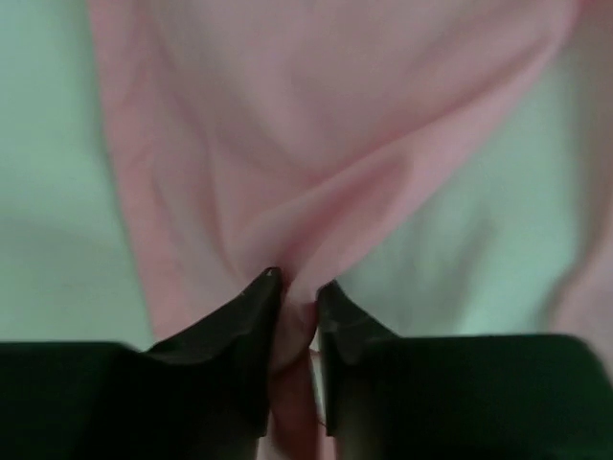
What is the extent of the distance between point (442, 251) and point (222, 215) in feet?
0.405

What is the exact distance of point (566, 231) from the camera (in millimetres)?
197

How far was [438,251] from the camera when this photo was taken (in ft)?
0.664

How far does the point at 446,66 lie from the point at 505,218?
0.275 ft

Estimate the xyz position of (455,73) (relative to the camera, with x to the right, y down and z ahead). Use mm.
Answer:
(73, -78, 182)

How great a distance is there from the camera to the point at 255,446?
87mm

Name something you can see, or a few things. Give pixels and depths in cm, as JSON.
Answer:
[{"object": "pillowcase", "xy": [336, 144], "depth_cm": 19.6}]

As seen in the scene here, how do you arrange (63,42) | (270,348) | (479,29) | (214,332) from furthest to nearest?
(63,42), (479,29), (270,348), (214,332)

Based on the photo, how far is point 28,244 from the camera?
0.243 m

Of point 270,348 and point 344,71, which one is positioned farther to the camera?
point 344,71

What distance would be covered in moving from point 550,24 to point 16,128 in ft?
1.017

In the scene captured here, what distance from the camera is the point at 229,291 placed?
0.224 m

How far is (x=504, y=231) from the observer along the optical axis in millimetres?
198

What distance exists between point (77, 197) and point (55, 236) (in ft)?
0.096

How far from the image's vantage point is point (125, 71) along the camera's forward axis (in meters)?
0.218

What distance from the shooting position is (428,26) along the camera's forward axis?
182 mm

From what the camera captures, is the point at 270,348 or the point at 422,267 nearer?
the point at 270,348

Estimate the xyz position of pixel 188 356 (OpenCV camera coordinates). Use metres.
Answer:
(-0.021, 0.022, 0.066)
